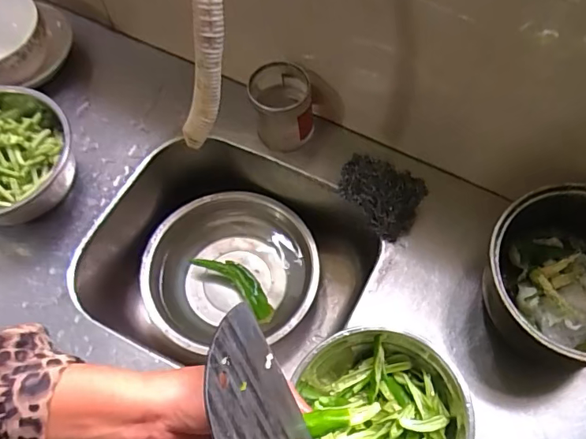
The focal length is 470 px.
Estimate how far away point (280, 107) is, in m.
0.634
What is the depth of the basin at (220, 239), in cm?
75.1
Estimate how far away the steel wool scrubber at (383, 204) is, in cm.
64.5
